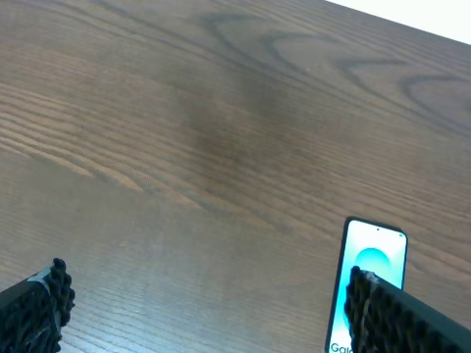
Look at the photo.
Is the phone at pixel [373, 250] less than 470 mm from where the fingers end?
yep

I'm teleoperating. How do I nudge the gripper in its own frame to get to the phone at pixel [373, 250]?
189 mm to the right, 168 mm down and 225 mm forward

